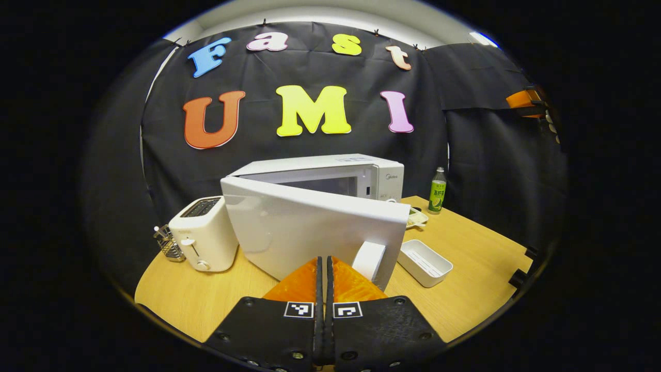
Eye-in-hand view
[request] Now determine: point (310, 229) or point (224, 174), which is farther from the camera?
[reply] point (224, 174)
[request] Point (310, 229) is how far from point (265, 273)?
[reply] approx. 25.0 cm
[request] camera to point (366, 243) distance pls
[reply] approx. 13.6 cm
[request] Point (280, 262) — depth?
[reply] approx. 22.7 cm
[request] Point (265, 273) is it farther from camera than point (336, 306)?
[reply] yes
